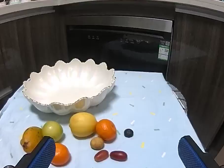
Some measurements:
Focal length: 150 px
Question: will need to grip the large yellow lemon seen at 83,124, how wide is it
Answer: approximately 0.059 m

